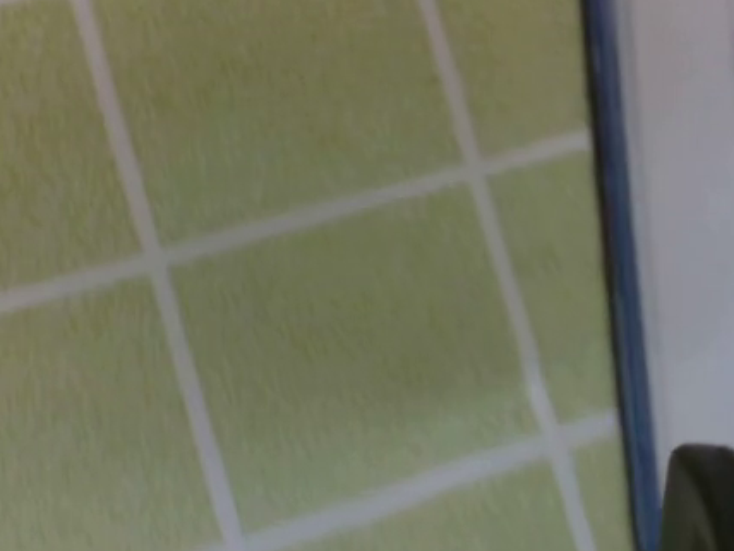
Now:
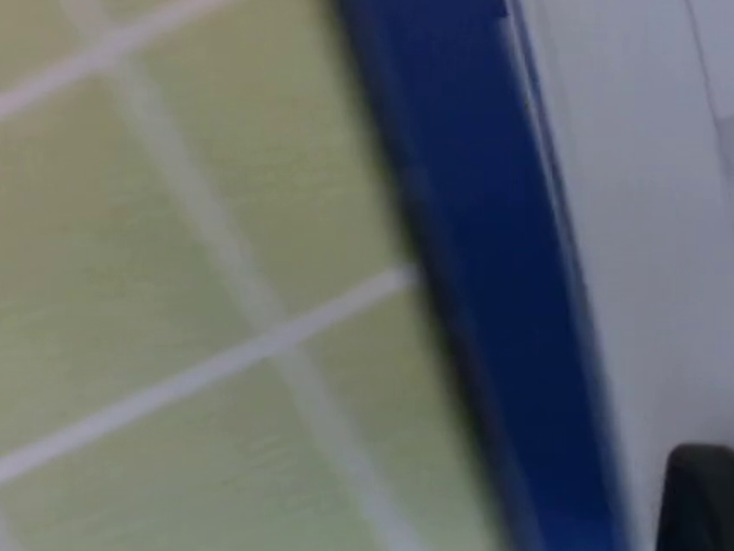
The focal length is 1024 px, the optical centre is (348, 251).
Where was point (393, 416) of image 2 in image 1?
[546, 261]
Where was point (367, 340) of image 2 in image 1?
[536, 192]
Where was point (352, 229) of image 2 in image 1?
[540, 97]
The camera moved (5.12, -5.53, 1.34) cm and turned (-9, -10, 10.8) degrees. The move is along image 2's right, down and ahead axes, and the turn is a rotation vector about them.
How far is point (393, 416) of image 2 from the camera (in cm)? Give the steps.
In image 1: (546, 261)
Lens distortion: small
With the camera's turn undone = (546, 261) rotated by (9, 10, -10.8) degrees = (726, 38)
Shift in y = 38 - 416 = -378 px
Pixels from centre = 38 - 251 = -213 px
Depth = (focal length × move down - pixels from centre × move ahead) / shift = (1024 × (-5.53) - (-213) × 1.34) / (-378) = (-5662.72 - (-285.42)) / (-378) = -5377.3 / (-378) = 14.2 cm
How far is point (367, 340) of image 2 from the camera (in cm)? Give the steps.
In image 1: (536, 192)
Lens distortion: small
With the camera's turn undone = (536, 192) rotated by (9, 10, -10.8) degrees = (704, -34)
Shift in y = -34 - 340 = -374 px
Pixels from centre = -34 - 251 = -285 px
Depth = (focal length × move down - pixels from centre × move ahead) / shift = (1024 × (-5.53) - (-285) × 1.34) / (-374) = (-5662.72 - (-381.9)) / (-374) = -5280.82 / (-374) = 14.1 cm
